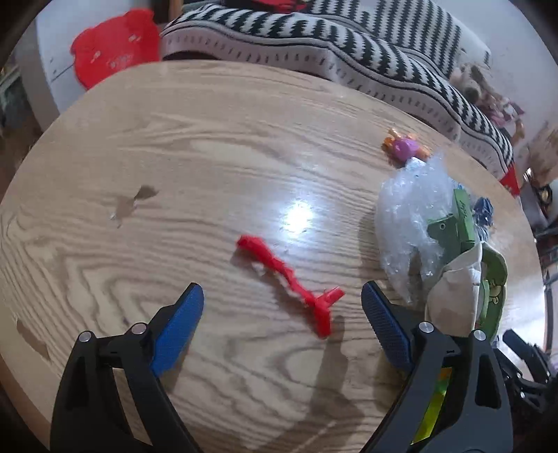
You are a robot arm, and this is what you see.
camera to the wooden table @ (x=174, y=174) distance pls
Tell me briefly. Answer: From the viewpoint of this photo, the wooden table @ (x=174, y=174) is 15.5 cm away.
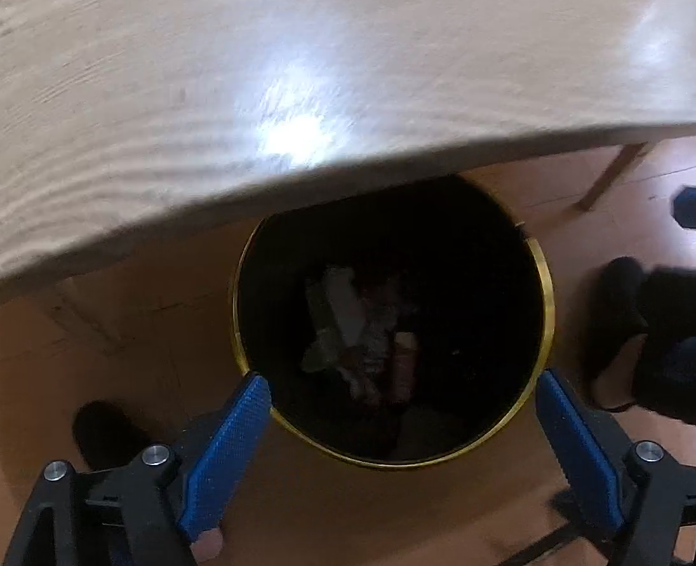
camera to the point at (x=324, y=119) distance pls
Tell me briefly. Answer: From the viewpoint of this photo, the point at (x=324, y=119) is 9.7 cm away.
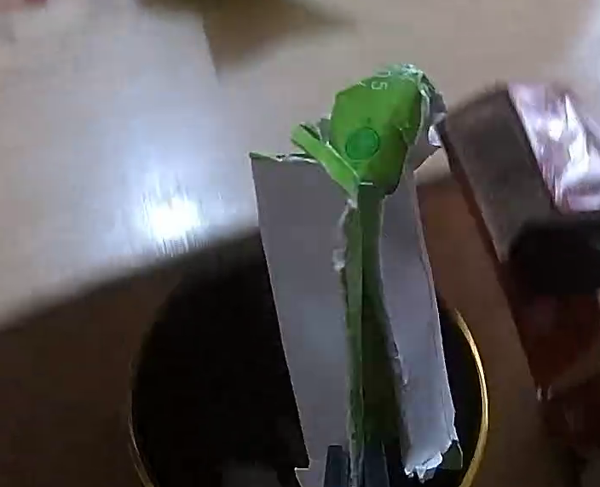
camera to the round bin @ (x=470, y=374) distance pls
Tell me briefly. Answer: From the viewpoint of this photo, the round bin @ (x=470, y=374) is 35.0 cm away.
